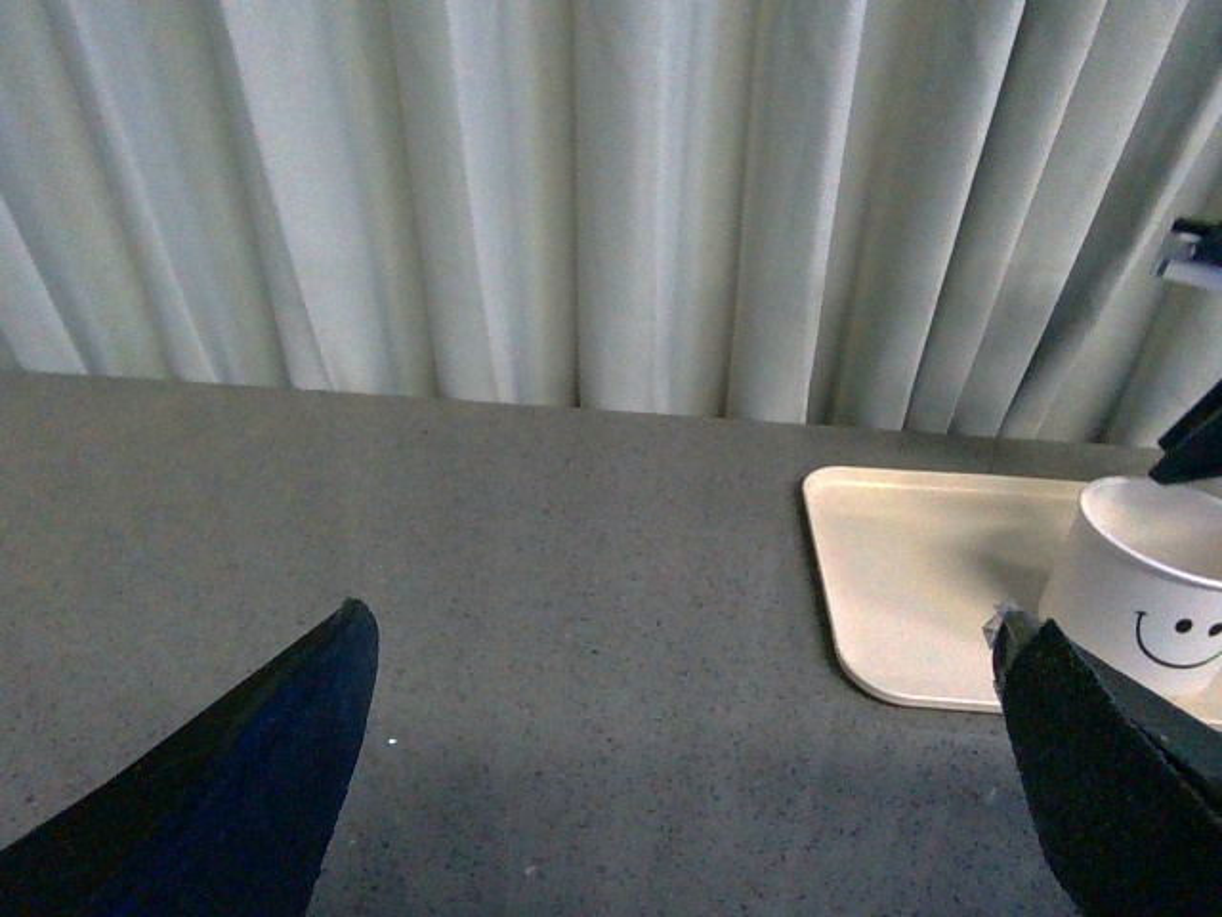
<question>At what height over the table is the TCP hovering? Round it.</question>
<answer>23 centimetres.</answer>
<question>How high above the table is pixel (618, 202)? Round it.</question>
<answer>19 centimetres.</answer>
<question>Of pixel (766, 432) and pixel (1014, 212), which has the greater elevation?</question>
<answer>Pixel (1014, 212).</answer>
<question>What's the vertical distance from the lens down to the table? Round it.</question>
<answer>30 centimetres.</answer>
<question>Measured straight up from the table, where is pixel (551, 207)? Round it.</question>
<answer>18 centimetres.</answer>
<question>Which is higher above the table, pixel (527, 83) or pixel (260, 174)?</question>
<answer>Pixel (527, 83).</answer>
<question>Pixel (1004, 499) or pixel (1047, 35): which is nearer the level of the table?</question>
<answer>Pixel (1004, 499).</answer>
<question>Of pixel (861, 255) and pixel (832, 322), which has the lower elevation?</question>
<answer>Pixel (832, 322).</answer>
